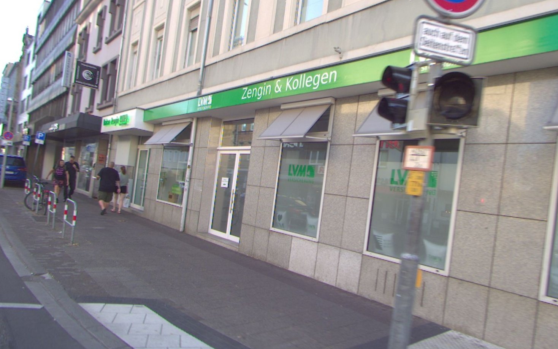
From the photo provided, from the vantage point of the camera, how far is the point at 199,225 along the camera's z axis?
34.5ft

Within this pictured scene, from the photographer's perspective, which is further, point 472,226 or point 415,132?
point 472,226

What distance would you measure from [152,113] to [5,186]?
1392 cm

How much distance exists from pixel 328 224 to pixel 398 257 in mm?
1452

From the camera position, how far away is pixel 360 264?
601 cm

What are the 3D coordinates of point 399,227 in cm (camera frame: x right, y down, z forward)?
(190, 80, 575)

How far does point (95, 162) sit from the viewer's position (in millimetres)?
19954

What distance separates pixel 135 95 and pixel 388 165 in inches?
514

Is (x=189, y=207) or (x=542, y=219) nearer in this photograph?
(x=542, y=219)

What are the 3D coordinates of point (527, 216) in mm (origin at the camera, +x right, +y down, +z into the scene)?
(2926, 467, 4208)

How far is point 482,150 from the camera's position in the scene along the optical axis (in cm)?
471

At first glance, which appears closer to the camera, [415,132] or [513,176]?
[415,132]

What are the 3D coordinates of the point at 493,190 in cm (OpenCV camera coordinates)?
(270, 19, 454)

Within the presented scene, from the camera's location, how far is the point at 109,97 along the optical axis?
64.4 ft

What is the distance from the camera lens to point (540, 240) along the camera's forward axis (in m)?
4.07

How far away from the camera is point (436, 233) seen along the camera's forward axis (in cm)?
507

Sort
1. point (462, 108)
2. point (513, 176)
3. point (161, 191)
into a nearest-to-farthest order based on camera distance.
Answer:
point (462, 108) < point (513, 176) < point (161, 191)

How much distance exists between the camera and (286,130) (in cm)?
713

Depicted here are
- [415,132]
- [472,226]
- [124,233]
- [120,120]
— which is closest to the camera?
[415,132]

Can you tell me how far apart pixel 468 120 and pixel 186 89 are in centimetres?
1073

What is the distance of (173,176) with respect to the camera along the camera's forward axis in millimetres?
13409

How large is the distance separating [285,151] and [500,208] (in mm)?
4597

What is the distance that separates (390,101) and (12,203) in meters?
15.3
